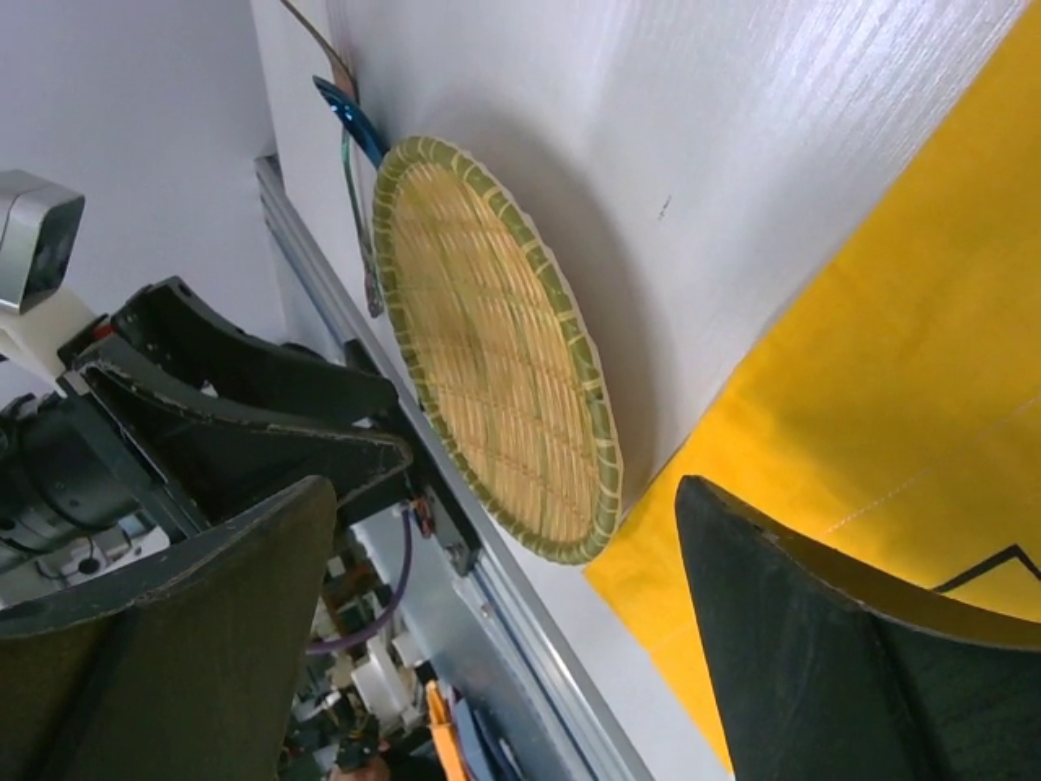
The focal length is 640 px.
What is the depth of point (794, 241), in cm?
13.3
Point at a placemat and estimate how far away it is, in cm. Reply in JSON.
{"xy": [880, 456], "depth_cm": 13.3}
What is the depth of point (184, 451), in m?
0.241
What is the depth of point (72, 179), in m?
0.500
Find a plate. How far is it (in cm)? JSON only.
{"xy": [496, 391], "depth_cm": 28.6}
